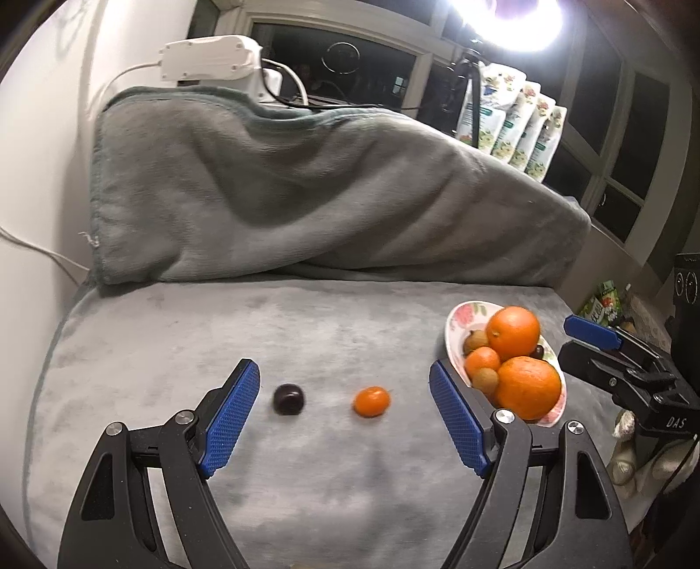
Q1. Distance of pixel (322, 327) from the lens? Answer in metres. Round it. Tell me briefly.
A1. Roughly 0.26 m.

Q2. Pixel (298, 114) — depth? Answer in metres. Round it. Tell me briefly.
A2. Looks like 0.19 m.

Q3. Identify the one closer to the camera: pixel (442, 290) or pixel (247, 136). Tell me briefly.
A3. Pixel (247, 136).

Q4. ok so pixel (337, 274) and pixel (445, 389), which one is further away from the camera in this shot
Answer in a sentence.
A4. Pixel (337, 274) is further away.

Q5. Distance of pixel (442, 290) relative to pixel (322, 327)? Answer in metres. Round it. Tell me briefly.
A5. Around 0.19 m, point to point.

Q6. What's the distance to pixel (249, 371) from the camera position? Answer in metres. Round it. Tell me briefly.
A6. 0.11 m or so.

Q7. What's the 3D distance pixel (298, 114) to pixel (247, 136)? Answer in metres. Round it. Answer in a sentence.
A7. I get 0.05 m.

